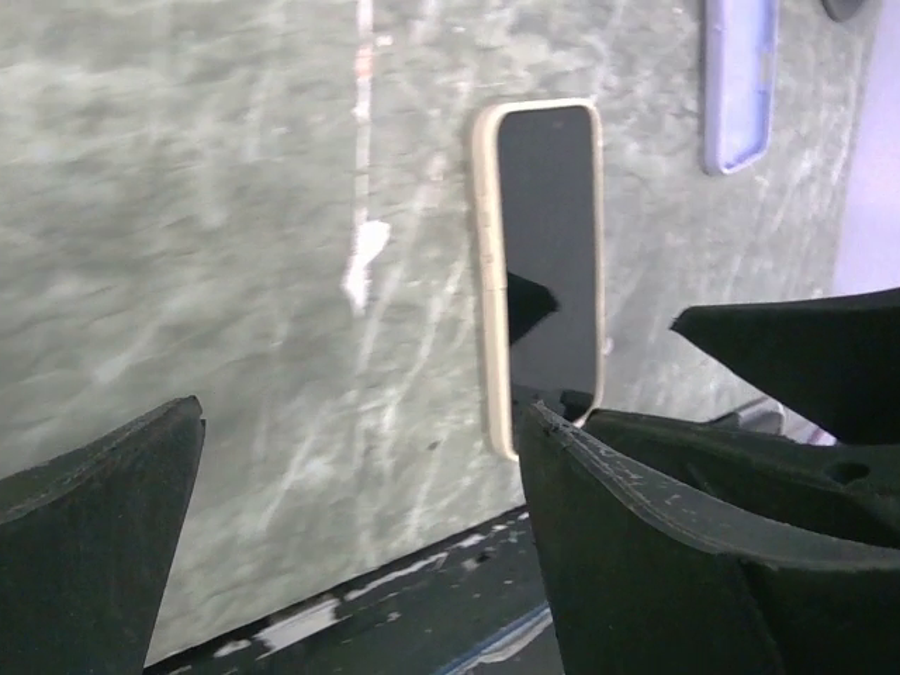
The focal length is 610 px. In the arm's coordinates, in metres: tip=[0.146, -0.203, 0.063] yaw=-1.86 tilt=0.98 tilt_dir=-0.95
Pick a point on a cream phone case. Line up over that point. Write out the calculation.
Cream phone case: pixel (485, 162)
Going straight down, the gripper lands at: (246, 375)
Gap right in the image ≈ 0.106 m
Gap up in the image ≈ 0.072 m
Image right, in the arm's axes = (cos(yaw), sin(yaw)) = (cos(-1.86), sin(-1.86)) = (-0.285, -0.958)
Image up, in the arm's axes = (-sin(yaw), cos(yaw)) = (0.958, -0.285)
Move = gap right × image right + gap up × image up = 0.106 × (-0.285, -0.958) + 0.072 × (0.958, -0.285) = (0.039, -0.122) m
New position = tip + move = (0.146, -0.203) + (0.039, -0.122) = (0.185, -0.325) m
Length of the move = √(0.039² + (-0.122)²) = 0.128 m
Lined up already (within 0.02 m)? 0.128 ≥ 0.02, so no
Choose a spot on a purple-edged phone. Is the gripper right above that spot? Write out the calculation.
Purple-edged phone: pixel (746, 35)
Going straight down, the gripper lands at: (246, 375)
Gap right in the image ≈ 0.333 m
Gap up in the image ≈ 0.167 m
Image right, in the arm's axes = (cos(yaw), sin(yaw)) = (cos(-1.86), sin(-1.86)) = (-0.285, -0.958)
Image up, in the arm's axes = (-sin(yaw), cos(yaw)) = (0.958, -0.285)
Move = gap right × image right + gap up × image up = 0.333 × (-0.285, -0.958) + 0.167 × (0.958, -0.285) = (0.065, -0.367) m
New position = tip + move = (0.146, -0.203) + (0.065, -0.367) = (0.211, -0.570) m
Length of the move = √(0.065² + (-0.367)²) = 0.373 m
Lined up (within 0.02 m)? 0.373 ≥ 0.02, so no
